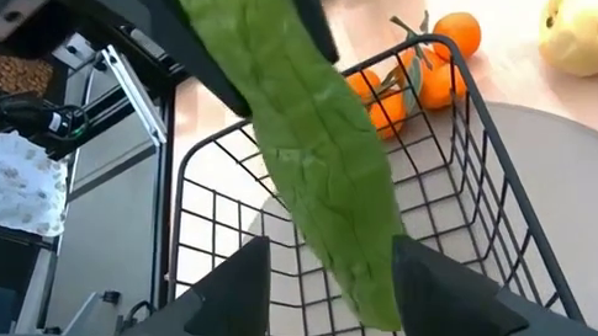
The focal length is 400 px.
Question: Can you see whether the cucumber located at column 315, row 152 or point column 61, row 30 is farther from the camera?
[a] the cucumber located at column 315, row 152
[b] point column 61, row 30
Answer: [b]

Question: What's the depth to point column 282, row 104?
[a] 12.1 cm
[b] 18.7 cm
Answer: [a]

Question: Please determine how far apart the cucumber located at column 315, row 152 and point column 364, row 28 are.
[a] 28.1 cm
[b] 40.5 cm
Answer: [b]

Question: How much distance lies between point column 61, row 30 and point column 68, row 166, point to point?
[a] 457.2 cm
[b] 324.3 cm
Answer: [b]

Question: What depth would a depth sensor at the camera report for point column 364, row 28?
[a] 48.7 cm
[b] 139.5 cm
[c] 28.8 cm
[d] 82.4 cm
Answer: [a]

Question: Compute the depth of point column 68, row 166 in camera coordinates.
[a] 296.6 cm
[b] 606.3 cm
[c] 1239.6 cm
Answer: [a]

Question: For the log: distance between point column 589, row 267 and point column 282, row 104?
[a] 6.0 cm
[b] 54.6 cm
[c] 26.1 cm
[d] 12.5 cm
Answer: [c]

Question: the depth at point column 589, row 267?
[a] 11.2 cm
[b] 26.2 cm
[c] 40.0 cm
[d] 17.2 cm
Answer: [b]

